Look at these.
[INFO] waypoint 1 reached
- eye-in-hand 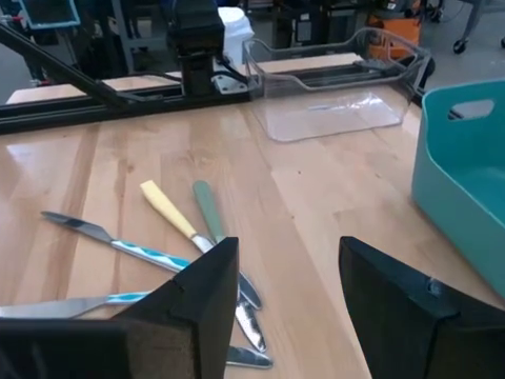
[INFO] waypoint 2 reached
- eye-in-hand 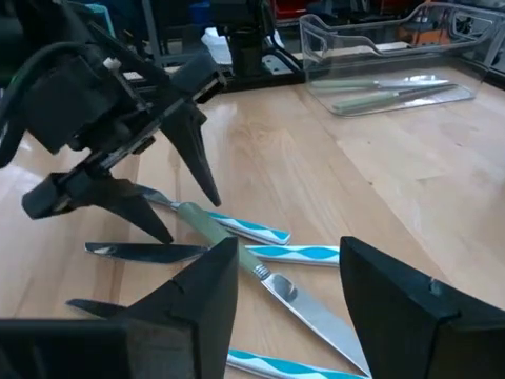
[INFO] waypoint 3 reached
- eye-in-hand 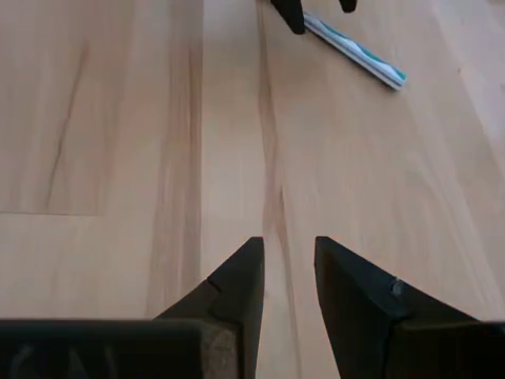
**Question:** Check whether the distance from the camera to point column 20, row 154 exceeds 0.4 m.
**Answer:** No.

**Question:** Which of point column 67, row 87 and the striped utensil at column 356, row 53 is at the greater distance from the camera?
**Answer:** The striped utensil at column 356, row 53.

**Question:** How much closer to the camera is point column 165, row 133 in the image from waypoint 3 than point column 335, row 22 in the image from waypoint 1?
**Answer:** 2.45 m.

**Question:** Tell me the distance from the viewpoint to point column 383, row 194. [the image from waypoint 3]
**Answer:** 0.22 m.

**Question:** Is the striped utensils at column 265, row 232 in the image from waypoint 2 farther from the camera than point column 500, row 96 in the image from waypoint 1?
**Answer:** No.

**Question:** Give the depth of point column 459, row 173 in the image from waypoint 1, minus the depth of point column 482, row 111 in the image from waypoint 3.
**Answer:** 0.13 m.

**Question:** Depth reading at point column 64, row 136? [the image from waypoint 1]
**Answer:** 0.52 m.

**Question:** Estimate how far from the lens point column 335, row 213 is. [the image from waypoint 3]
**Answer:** 0.20 m.

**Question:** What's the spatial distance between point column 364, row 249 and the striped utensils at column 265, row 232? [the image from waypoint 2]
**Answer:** 0.19 m.

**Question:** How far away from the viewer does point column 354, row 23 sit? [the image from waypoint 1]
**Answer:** 2.68 m.

